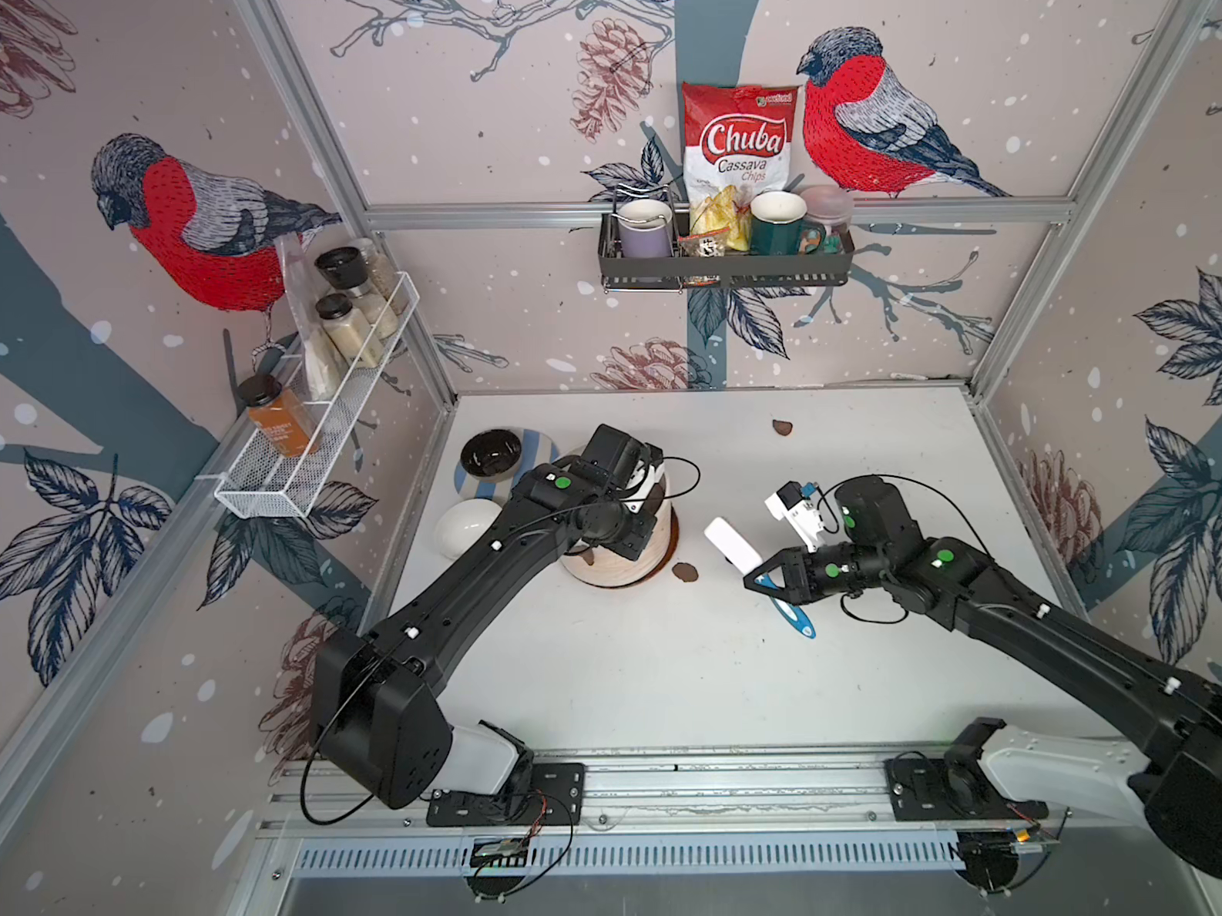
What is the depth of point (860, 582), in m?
0.641
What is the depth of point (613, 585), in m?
0.901
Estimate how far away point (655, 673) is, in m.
0.861
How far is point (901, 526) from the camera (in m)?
0.603
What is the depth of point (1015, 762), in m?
0.596
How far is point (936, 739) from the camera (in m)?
0.791
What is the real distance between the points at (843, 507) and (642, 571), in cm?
39.5
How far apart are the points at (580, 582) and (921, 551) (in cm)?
54.6
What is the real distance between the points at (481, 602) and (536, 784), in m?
0.425
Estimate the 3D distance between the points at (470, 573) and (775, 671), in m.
0.545
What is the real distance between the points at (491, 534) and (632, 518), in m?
0.237
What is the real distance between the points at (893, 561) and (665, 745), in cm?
44.5
